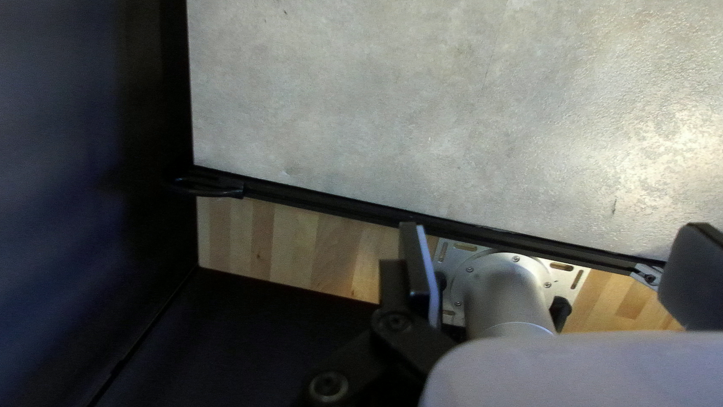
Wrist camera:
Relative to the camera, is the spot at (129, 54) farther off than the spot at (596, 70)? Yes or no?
Yes
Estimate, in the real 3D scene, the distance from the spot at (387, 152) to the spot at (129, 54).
Taking depth into account, the spot at (387, 152) and the spot at (129, 54) are 35.4 centimetres apart.
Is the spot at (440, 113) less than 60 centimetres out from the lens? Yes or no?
Yes
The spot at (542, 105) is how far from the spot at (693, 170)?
The spot at (693, 170) and the spot at (542, 105) sit about 17.4 centimetres from each other.
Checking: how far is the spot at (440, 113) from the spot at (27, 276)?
Taking depth into account, the spot at (440, 113) and the spot at (27, 276) are 50.2 centimetres apart.
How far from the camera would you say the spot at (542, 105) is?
Judging by eye, the spot at (542, 105) is 44.7 centimetres from the camera.
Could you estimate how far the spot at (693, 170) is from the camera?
In camera coordinates, the spot at (693, 170) has a depth of 45.5 centimetres.
